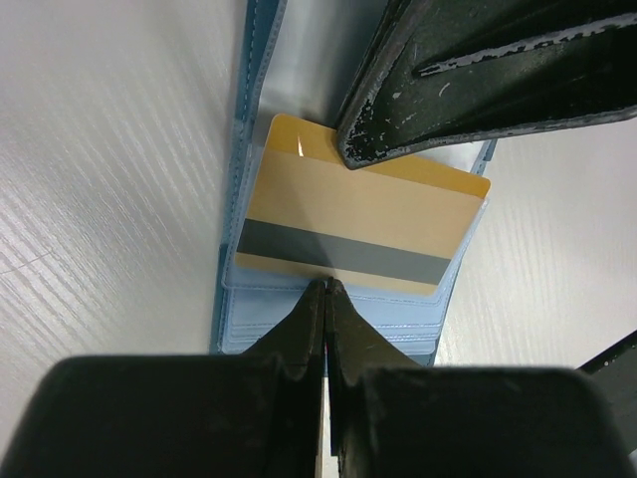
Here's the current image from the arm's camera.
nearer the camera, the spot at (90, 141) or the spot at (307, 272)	spot at (90, 141)
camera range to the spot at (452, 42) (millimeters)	92
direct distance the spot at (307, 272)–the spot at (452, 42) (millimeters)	87
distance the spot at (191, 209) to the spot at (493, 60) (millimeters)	99
